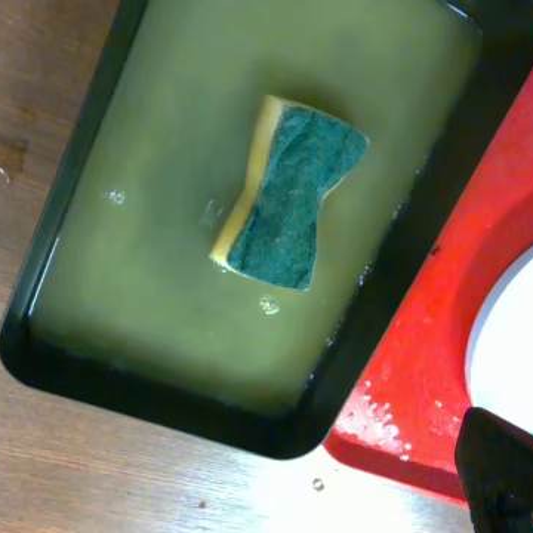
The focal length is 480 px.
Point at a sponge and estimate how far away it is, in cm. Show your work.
Position in the image: (308, 148)
Edge pixels: (261, 281), (319, 111)
Size in pixels = √((319 − 261)² + (281 − 111)²) = 180 px
Real size ≈ 9.0 cm
Depth = focal length × real size ÷ size in pixels = 480 × 9.0 ÷ 180 = 24.0 cm
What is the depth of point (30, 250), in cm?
22.1
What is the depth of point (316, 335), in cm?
29.9
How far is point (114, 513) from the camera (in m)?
0.319
